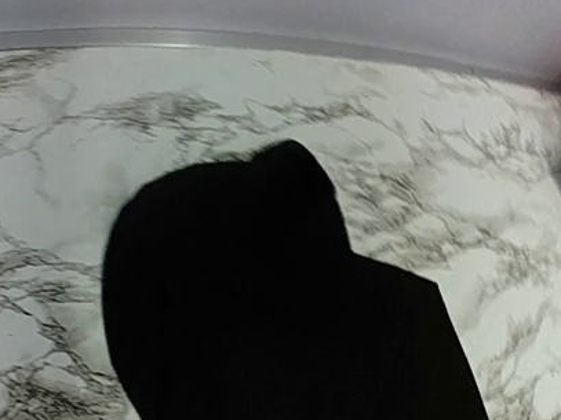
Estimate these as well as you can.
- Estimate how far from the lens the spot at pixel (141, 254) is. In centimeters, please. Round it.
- About 31 centimeters.
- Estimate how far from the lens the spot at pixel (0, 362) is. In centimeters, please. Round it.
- About 26 centimeters.
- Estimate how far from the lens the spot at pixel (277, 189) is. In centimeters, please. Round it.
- About 35 centimeters.
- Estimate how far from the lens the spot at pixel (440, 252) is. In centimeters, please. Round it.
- About 39 centimeters.
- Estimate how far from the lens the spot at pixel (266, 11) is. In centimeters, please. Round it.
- About 41 centimeters.
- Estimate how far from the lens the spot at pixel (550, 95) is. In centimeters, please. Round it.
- About 55 centimeters.
